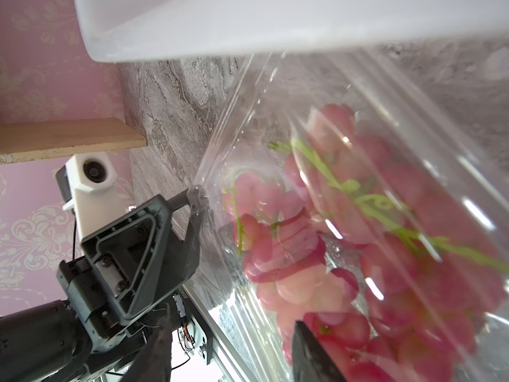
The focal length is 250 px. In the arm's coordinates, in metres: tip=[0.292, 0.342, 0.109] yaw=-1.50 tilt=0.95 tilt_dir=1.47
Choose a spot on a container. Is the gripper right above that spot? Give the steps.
Container: at (227, 22)
Where the gripper would land: (360, 255)
Error right in the image ≈ 0.015 m (measured in the arm's xy plane; from this camera angle, the point appears left of the landing spot)
Error up in the image ≈ 0.093 m
Image right, in the arm's axes = (cos(yaw), sin(yaw)) = (cos(-1.50), sin(-1.50)) = (0.071, -0.997)
Image up, in the arm's axes = (-sin(yaw), cos(yaw)) = (0.997, 0.071)
Move = error right · image right + error up · image up = 0.015 · (0.071, -0.997) + 0.093 · (0.997, 0.071) = (0.094, -0.008) m
Target = tip + move = (0.292, 0.342) + (0.094, -0.008) = (0.386, 0.334) m
Distance to move = √(0.094² + (-0.008)²) = 0.094 m
Lined up (within 0.02 m)? 0.094 ≥ 0.02, so no
